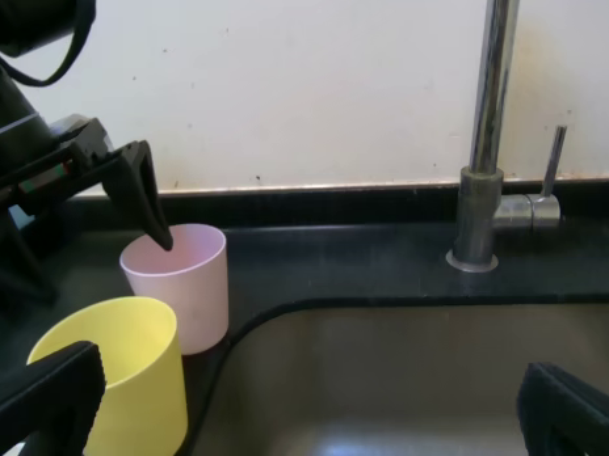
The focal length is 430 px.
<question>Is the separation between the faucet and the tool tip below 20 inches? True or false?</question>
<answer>true</answer>
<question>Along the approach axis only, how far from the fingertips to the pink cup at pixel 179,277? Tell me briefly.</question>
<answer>6.3 inches forward.</answer>
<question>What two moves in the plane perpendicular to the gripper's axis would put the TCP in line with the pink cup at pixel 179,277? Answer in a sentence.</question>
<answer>You'd move 3.6 inches left and 3.6 inches down.</answer>
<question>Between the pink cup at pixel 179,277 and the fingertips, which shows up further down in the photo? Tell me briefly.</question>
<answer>In the photo, the fingertips appear further down.</answer>
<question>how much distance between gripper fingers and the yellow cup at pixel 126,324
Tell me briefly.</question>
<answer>Roughly 7.9 inches.</answer>
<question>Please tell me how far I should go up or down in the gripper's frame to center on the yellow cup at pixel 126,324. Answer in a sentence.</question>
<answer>Move 4.1 inches down.</answer>
